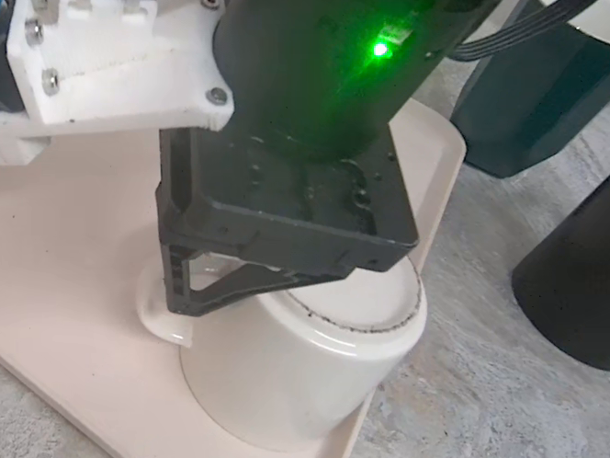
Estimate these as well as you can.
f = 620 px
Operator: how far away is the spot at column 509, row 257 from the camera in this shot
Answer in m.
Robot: 0.475 m
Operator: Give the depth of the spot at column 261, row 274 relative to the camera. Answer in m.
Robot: 0.216 m
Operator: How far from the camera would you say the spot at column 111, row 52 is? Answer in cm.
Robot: 16.9 cm
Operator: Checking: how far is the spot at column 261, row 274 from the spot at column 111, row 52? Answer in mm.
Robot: 87 mm
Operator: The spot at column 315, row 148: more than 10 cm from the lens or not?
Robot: Yes
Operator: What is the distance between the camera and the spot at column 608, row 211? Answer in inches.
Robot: 16.1 in
